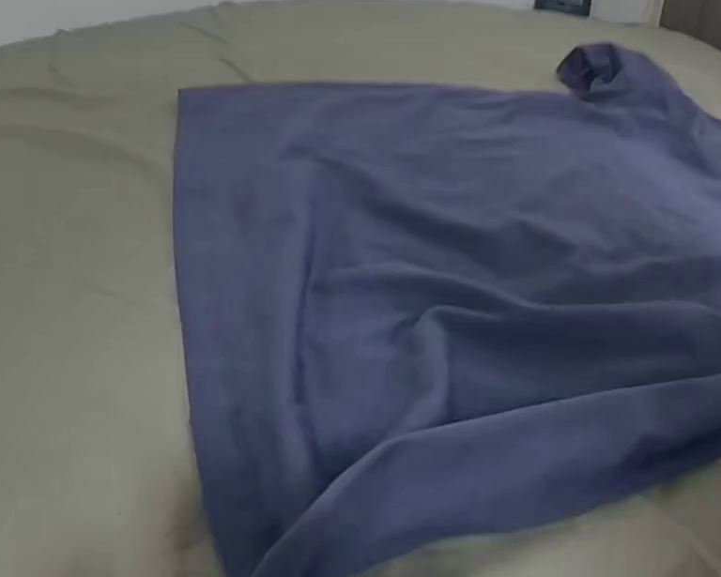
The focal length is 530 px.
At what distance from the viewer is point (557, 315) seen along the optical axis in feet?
0.839

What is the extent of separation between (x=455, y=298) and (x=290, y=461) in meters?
0.122

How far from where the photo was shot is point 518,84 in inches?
21.96

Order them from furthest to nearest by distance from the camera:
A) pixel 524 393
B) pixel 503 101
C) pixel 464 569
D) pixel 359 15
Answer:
pixel 359 15
pixel 503 101
pixel 524 393
pixel 464 569

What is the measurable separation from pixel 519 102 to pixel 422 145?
16.0 cm

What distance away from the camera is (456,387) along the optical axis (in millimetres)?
230

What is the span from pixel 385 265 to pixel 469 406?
0.309 feet

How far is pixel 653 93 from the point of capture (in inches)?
20.13

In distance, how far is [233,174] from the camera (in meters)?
0.356

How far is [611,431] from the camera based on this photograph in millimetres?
204

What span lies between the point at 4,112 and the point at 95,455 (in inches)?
18.99

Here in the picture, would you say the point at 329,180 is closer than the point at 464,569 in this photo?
No

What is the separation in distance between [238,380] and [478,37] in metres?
0.693

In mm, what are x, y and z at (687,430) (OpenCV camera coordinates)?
(152, 57, 211)

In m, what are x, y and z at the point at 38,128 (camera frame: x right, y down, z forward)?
(-0.294, -0.165, 0.432)

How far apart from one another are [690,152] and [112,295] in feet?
1.715

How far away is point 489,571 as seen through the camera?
0.174 meters

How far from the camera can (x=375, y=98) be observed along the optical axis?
471 millimetres

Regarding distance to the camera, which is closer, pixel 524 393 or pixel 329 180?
pixel 524 393

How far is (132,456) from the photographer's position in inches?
7.50

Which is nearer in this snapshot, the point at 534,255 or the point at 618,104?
the point at 534,255

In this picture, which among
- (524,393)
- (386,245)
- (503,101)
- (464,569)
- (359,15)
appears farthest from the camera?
(359,15)

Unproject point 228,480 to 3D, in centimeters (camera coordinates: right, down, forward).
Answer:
(-5.0, 7.3, 19.0)
